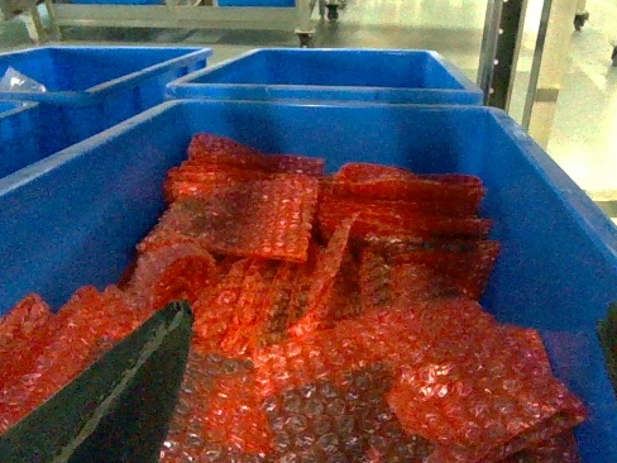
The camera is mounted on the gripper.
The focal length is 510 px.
Left/right offset of the large blue bin located at (68, 215) with respect to the end effector? Use a full sentence.
=> The arm's lateral step to align the jaws with the large blue bin located at (68, 215) is 203 millimeters to the left.
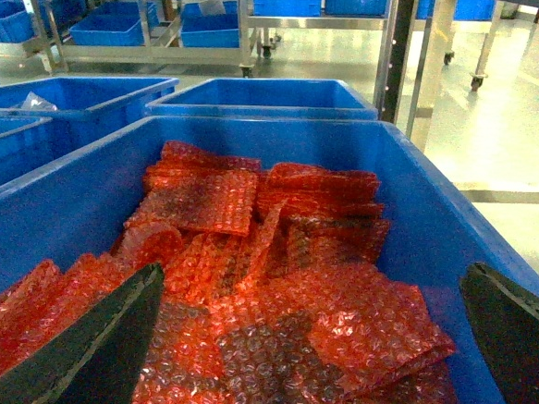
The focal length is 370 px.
Left/right offset of the large blue bin located at (79, 198) with respect to the end effector? Use a full sentence.
=> The arm's lateral step to align the jaws with the large blue bin located at (79, 198) is 200 millimeters to the left.
